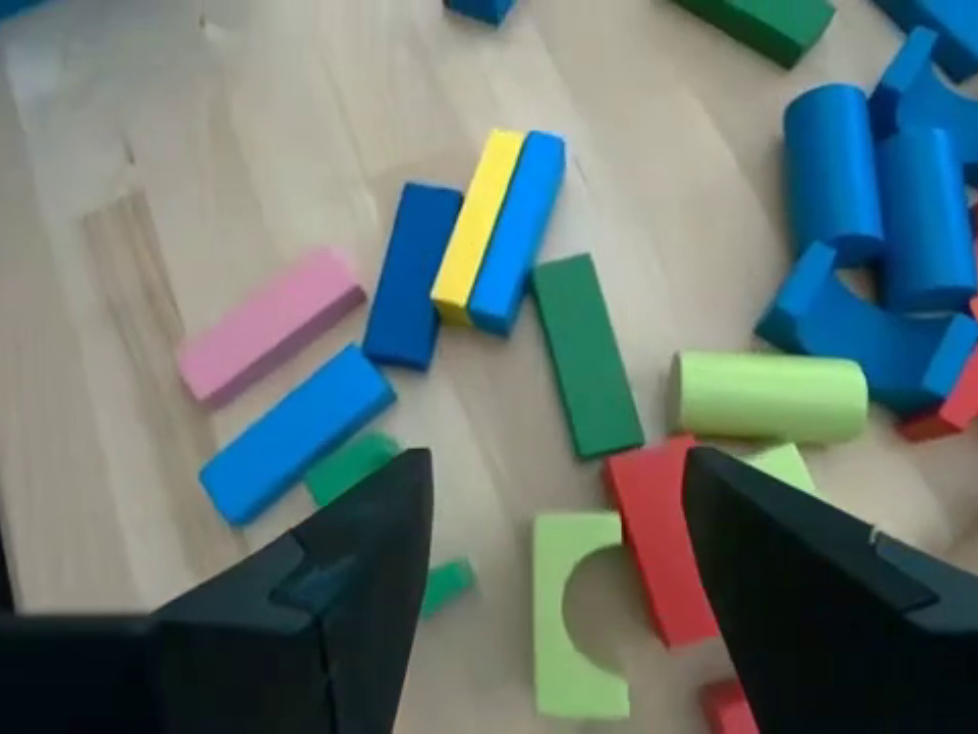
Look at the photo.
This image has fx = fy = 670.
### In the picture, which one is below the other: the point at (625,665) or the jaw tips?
the point at (625,665)

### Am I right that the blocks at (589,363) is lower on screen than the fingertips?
no

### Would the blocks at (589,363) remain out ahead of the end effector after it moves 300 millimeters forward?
no

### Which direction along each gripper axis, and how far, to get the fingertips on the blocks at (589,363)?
20 millimeters right, then 27 millimeters down, then 129 millimeters forward

